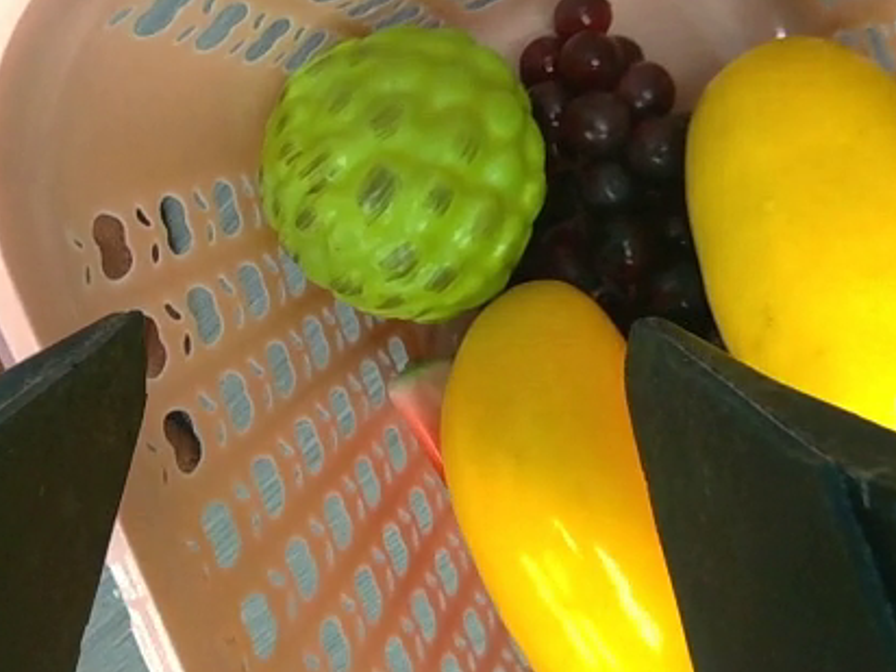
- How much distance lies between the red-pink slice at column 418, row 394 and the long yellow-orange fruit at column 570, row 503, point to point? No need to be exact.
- About 62 mm
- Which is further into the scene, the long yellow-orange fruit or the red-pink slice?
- The red-pink slice
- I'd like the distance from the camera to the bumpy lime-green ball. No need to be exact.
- About 195 mm
